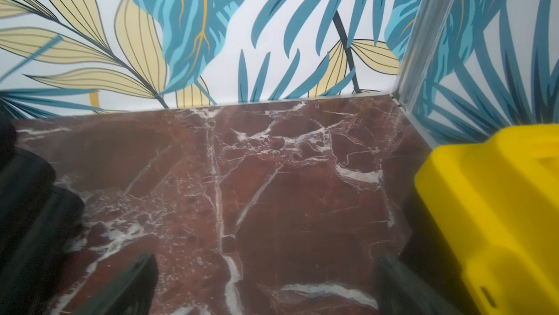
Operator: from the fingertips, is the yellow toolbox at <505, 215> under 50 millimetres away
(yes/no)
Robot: no
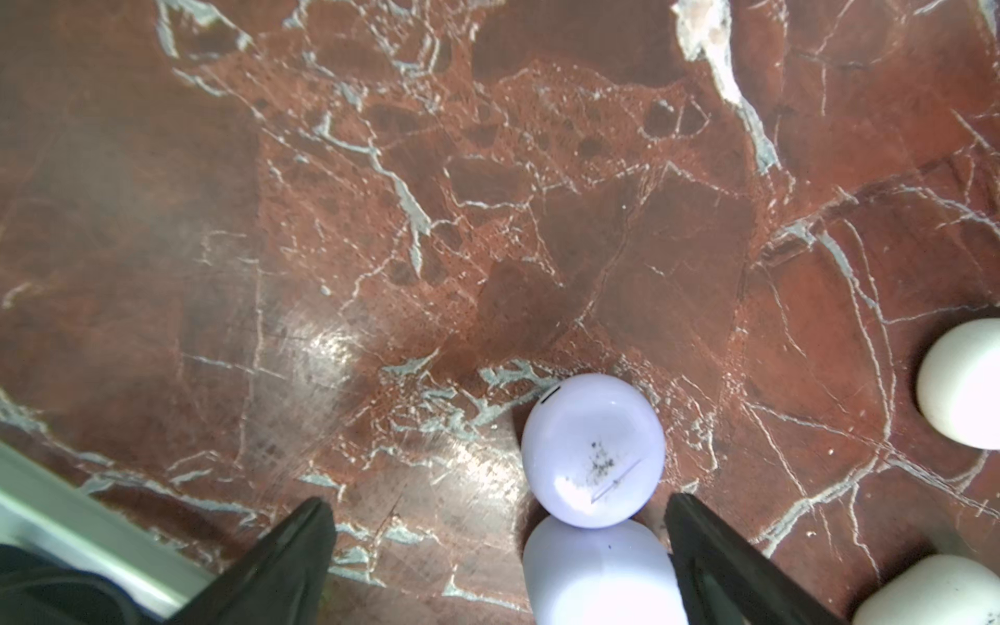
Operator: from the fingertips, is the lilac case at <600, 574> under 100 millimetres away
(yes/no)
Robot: yes
